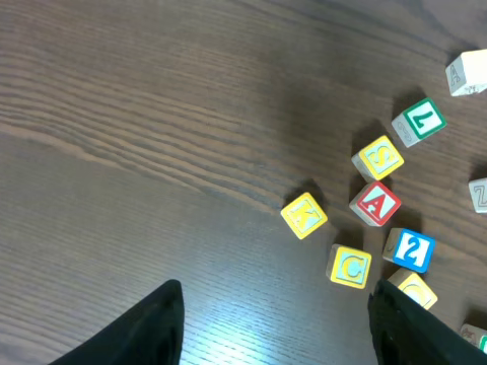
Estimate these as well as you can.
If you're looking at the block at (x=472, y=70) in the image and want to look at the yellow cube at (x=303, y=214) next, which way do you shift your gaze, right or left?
Left.
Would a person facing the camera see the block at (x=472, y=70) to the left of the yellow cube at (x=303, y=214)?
Yes.
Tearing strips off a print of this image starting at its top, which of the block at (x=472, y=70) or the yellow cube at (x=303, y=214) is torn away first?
The block.
